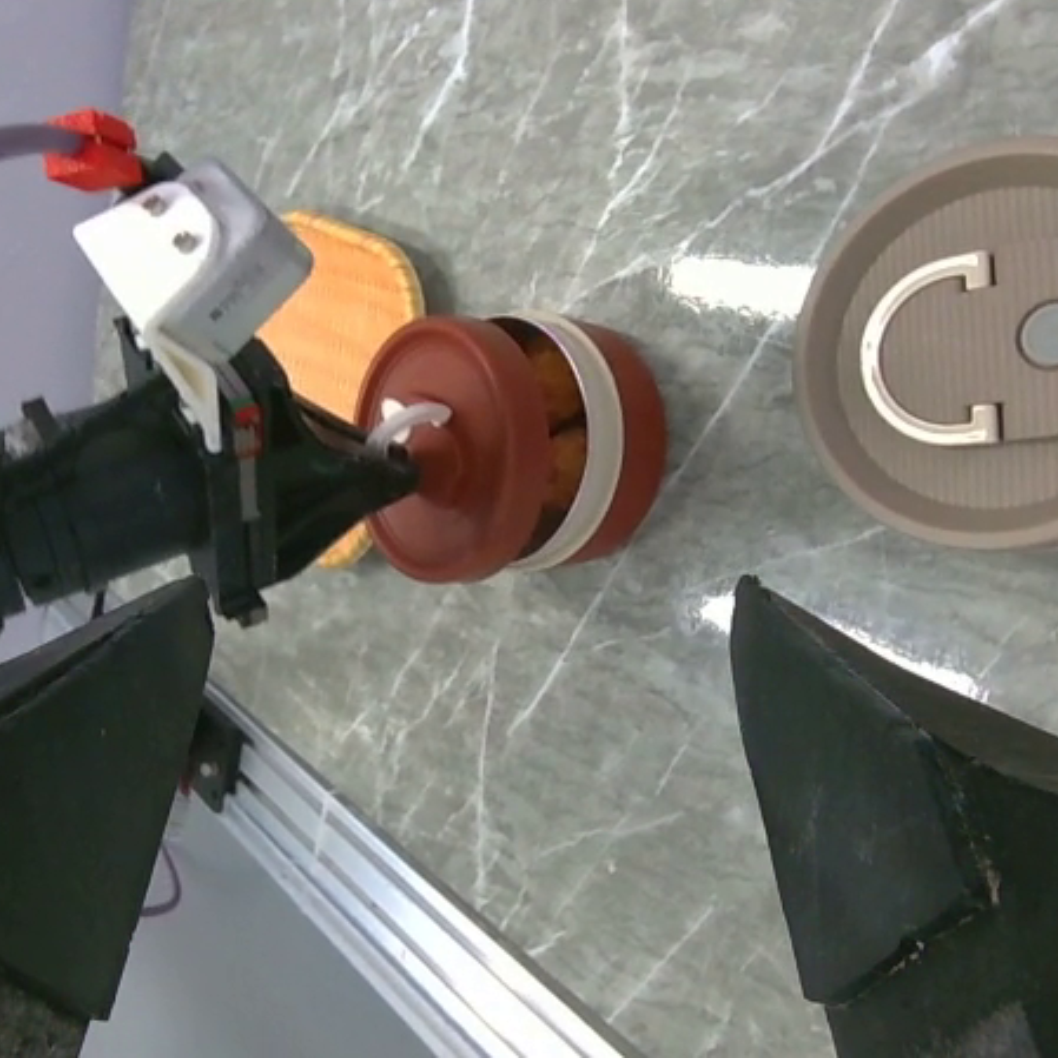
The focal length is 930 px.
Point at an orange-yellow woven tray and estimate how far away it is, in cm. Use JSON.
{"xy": [356, 293], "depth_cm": 55.1}
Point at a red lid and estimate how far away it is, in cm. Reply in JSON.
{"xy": [467, 521], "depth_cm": 37.9}
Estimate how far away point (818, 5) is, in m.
0.36
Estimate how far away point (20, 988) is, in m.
0.09
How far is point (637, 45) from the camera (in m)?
0.42
